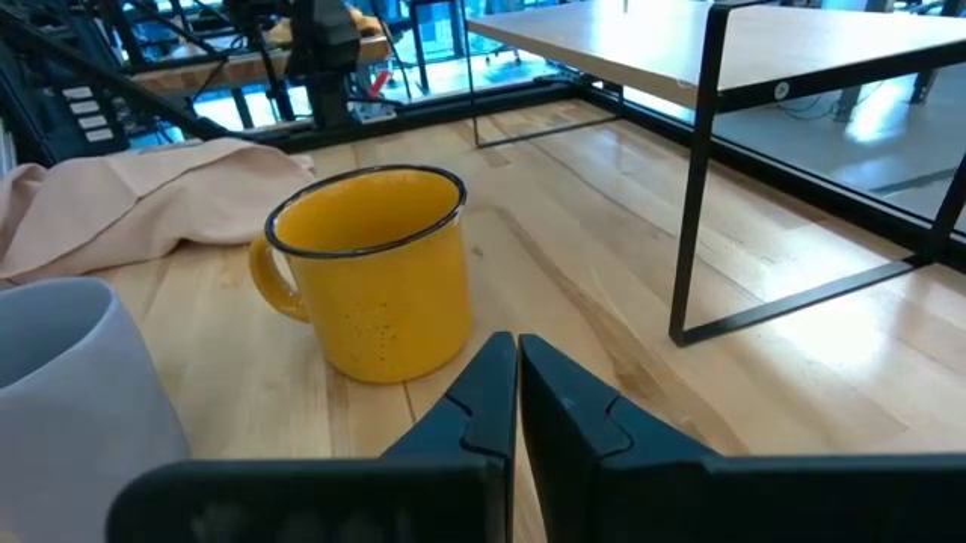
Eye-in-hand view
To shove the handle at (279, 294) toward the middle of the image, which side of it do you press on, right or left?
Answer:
left
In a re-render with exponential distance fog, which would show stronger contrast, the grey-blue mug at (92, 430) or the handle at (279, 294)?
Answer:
the grey-blue mug
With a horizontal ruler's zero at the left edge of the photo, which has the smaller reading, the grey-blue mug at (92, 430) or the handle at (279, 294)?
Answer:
the grey-blue mug
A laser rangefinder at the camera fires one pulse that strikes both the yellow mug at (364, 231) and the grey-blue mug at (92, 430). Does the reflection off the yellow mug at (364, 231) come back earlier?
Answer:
no
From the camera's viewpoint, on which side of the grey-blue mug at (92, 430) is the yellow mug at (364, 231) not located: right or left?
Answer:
left
